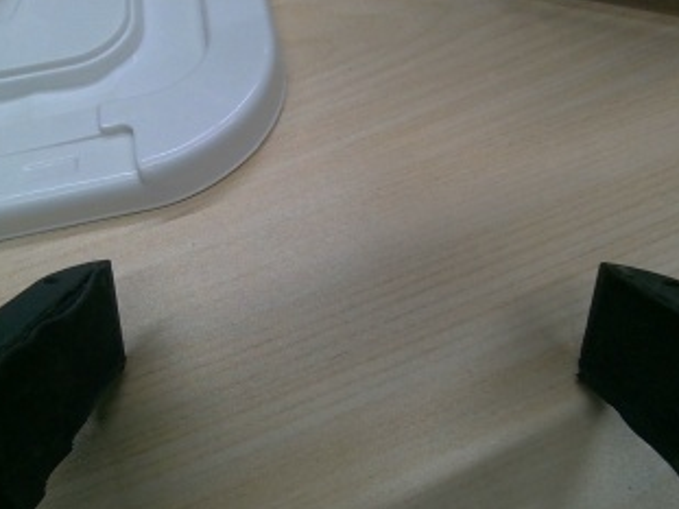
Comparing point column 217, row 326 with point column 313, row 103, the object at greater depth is point column 313, row 103.
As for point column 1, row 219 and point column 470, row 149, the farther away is point column 470, row 149.
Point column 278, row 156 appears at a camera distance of 12.0 centimeters.
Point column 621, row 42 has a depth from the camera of 14.5 centimeters.
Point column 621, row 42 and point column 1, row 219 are 17.4 centimeters apart.
